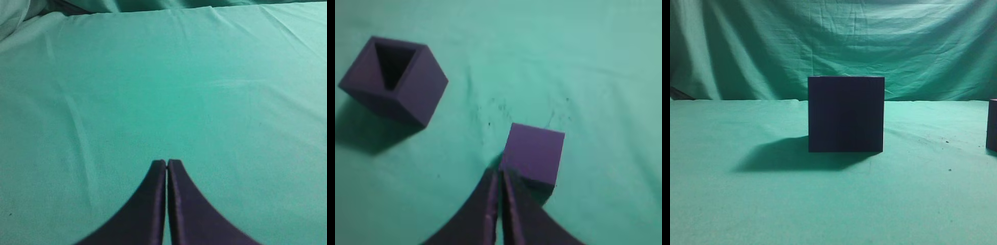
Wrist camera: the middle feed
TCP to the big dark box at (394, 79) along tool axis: 240 mm
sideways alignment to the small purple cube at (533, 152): 37 mm right
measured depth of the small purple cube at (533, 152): 243 mm
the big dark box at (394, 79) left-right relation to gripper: left
